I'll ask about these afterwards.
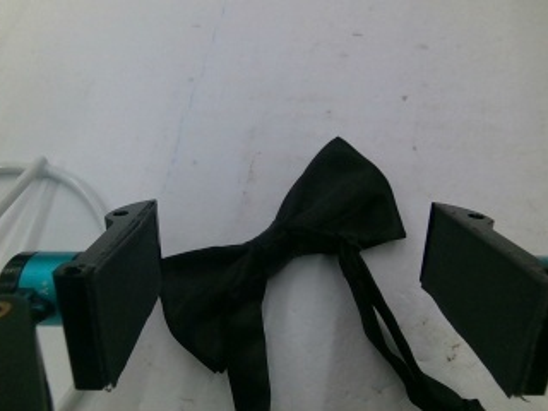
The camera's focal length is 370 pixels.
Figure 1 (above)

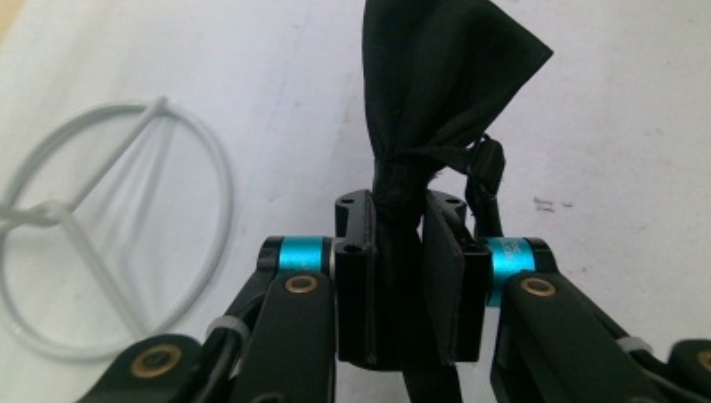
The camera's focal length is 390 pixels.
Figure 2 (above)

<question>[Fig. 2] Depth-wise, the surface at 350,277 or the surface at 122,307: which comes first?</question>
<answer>surface at 350,277</answer>
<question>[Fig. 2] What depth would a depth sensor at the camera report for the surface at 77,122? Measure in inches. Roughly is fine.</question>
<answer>9</answer>
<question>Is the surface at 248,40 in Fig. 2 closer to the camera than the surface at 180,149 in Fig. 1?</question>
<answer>no</answer>
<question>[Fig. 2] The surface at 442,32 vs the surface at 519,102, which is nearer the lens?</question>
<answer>surface at 442,32</answer>
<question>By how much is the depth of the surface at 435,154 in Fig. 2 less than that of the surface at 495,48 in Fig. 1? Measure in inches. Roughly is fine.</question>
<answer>4</answer>
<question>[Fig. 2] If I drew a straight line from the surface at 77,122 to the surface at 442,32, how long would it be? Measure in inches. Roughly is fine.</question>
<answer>9</answer>
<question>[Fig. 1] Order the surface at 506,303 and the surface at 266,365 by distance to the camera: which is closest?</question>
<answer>surface at 506,303</answer>
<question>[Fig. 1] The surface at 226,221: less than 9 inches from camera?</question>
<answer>yes</answer>
